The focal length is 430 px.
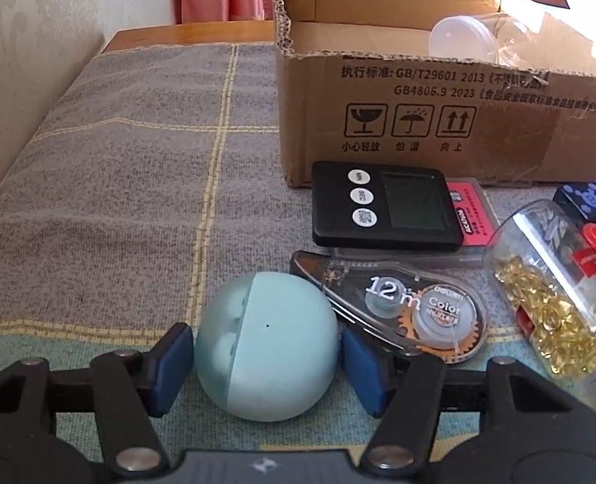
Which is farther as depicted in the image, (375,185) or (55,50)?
(55,50)

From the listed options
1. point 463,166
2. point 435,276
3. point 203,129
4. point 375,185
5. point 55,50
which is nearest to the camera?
point 435,276

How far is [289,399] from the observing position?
0.422 ft

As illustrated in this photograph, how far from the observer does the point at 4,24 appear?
8.55 inches

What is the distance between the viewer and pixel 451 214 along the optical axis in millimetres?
195

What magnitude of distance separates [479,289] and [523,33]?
318 millimetres

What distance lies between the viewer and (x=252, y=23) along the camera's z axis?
0.417 m

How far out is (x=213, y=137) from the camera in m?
0.259

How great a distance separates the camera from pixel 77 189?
0.213m

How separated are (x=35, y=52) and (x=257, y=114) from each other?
0.624 ft

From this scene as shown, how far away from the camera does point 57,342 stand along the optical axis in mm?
158

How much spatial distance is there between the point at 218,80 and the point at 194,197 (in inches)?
5.28

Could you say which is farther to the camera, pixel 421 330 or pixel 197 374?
pixel 421 330

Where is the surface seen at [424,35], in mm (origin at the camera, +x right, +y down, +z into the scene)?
(133, -208, 388)

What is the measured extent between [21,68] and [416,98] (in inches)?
10.80

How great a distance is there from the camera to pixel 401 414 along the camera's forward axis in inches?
2.97

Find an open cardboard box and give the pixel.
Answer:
(442, 115)

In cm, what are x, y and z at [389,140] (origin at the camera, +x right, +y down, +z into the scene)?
(4.7, -5.1, 21.1)

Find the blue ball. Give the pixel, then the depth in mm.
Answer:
(267, 346), 133 mm
